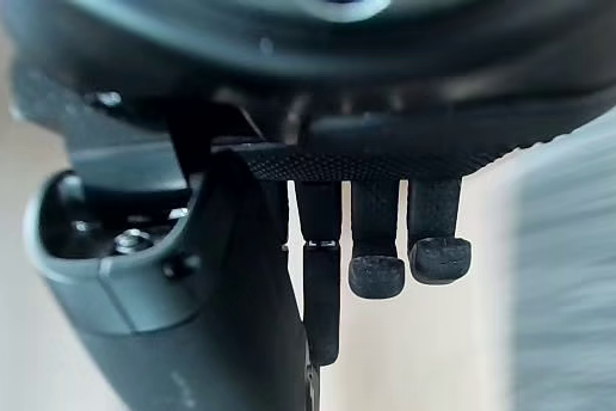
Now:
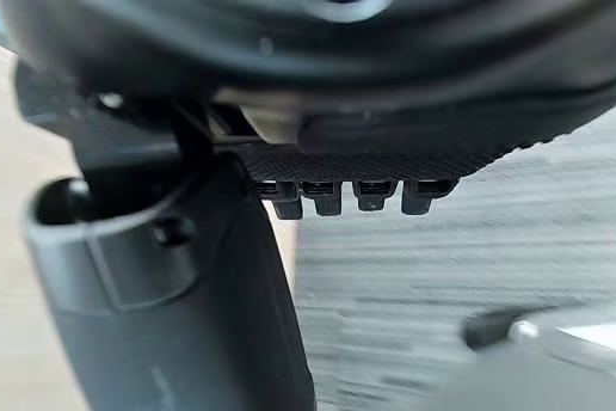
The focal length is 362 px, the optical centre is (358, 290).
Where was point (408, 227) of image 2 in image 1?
[543, 191]
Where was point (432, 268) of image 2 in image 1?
[590, 226]
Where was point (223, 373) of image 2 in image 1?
on the gripper
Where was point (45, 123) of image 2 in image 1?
on the gripper
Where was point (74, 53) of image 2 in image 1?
on the gripper
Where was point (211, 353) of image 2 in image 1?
on the gripper
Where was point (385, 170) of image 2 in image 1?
on the gripper
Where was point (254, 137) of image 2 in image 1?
on the gripper
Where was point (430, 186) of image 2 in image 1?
on the gripper
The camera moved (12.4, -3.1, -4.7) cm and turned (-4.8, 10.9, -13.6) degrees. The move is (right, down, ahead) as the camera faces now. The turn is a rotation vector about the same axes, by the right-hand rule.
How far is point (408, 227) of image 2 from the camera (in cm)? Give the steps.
Same point in image 1: (543, 191)
Lens distortion: small
Without the rotation = (543, 191) rotated by (4.8, -10.9, 13.6) degrees = (486, 203)
Parallax in x = 486 - 408 = 78 px
Pixels from centre = 486 - 358 = 128 px
Depth = (focal length * move right - pixels from centre * move ahead) / parallax = (362 * 12.4 - 128 * (-4.7)) / 78 = (4488.8 - (-601.6)) / 78 = 5090.4 / 78 = 65.3 cm
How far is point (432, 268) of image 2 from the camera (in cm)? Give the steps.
Same point in image 1: (590, 226)
Lens distortion: small
Without the rotation = (590, 226) rotated by (4.8, -10.9, 13.6) degrees = (516, 247)
Parallax in x = 516 - 432 = 84 px
Pixels from centre = 516 - 358 = 158 px
Depth = (focal length * move right - pixels from centre * move ahead) / parallax = (362 * 12.4 - 158 * (-4.7)) / 84 = (4488.8 - (-742.6)) / 84 = 5231.4 / 84 = 62.3 cm
